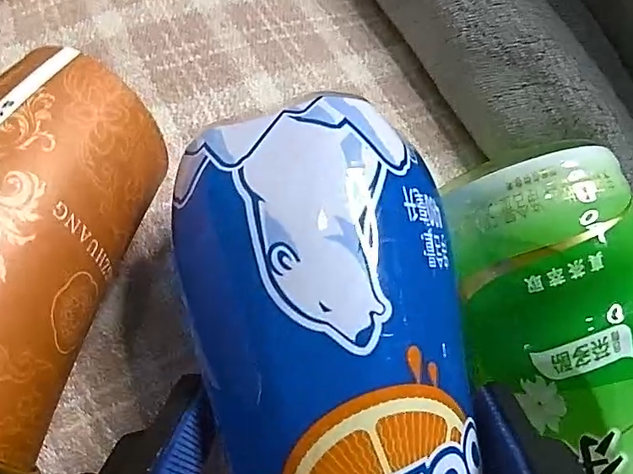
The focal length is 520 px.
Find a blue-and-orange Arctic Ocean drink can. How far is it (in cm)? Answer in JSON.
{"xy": [337, 399], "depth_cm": 7.8}
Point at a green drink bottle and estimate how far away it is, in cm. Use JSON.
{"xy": [573, 272], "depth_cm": 9.9}
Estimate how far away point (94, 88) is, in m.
0.094
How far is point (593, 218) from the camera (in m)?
0.100
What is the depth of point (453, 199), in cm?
11.3
